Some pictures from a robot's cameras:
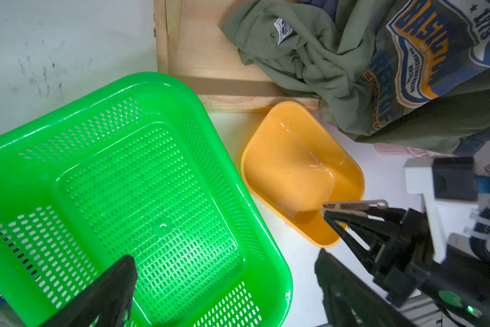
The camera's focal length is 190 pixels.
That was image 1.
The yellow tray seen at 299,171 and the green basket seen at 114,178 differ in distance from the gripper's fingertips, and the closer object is the green basket.
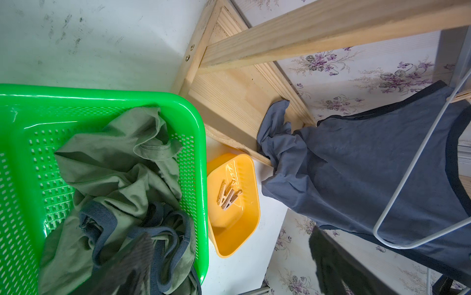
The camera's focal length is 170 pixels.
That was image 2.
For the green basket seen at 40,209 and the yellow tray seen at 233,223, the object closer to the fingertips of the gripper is the green basket.
